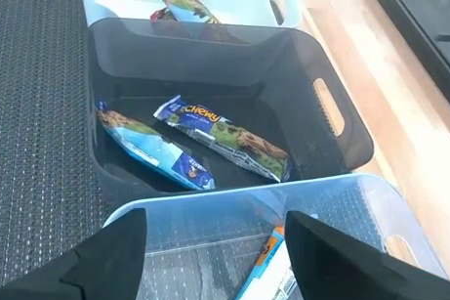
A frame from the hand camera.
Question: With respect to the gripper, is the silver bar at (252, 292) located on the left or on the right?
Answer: right

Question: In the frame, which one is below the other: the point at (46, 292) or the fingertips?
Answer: the point at (46, 292)

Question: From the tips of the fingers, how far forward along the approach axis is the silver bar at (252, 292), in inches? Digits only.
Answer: 3.1

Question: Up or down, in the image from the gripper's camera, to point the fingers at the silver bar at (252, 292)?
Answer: down

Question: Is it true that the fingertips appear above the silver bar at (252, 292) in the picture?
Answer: yes

